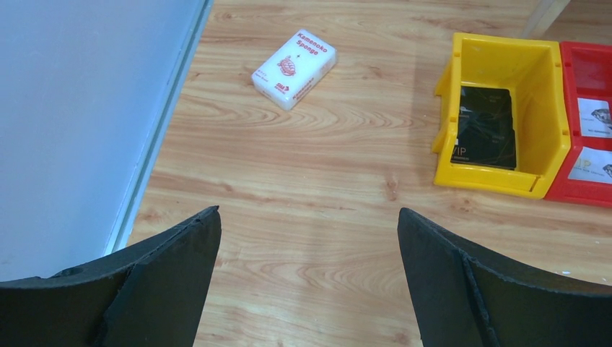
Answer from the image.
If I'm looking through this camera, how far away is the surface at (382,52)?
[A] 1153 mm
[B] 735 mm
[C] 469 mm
[C]
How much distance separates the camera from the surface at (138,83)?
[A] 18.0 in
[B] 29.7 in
[A]
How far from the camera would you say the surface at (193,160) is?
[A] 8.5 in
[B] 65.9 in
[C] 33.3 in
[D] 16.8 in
[D]
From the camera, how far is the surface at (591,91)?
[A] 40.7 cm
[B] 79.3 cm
[A]
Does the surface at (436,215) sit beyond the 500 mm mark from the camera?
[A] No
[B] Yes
[A]
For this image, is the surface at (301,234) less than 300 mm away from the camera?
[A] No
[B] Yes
[A]
